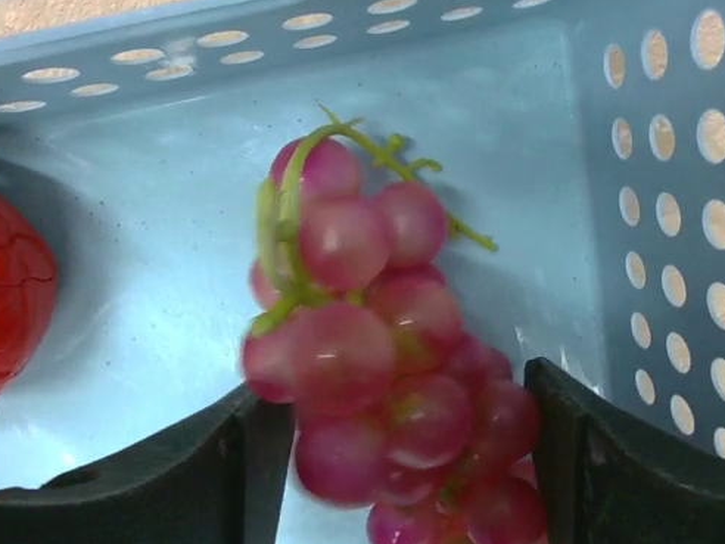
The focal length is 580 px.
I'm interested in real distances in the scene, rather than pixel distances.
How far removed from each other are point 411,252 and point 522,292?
0.137 ft

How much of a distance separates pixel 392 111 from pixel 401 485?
8.4 cm

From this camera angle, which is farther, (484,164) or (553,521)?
(484,164)

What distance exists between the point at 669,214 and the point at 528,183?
0.04 meters

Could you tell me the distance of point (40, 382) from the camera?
6.00 inches

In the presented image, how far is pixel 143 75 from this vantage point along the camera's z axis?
118 mm

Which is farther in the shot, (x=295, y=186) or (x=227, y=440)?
(x=295, y=186)

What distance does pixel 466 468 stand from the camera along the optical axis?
113 mm

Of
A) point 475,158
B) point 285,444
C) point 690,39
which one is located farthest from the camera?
point 475,158

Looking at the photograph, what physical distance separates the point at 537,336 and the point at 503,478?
49 mm

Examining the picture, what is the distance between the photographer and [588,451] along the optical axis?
8.3 cm

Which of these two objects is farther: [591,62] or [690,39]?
[591,62]

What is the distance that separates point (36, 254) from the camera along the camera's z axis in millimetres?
130

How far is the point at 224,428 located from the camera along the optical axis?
0.10m

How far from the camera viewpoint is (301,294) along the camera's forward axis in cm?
11.3

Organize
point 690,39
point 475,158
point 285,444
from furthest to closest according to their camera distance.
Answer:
1. point 475,158
2. point 285,444
3. point 690,39

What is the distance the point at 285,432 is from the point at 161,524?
0.06m

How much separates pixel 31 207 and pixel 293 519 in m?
0.10

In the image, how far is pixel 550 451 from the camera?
103 mm

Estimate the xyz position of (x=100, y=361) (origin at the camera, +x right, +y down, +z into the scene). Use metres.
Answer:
(-0.066, 0.023, 0.151)

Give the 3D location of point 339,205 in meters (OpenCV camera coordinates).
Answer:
(-0.004, -0.013, 0.113)

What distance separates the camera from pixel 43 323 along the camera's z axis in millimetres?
135

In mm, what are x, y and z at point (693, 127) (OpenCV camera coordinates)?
(55, -24, 92)
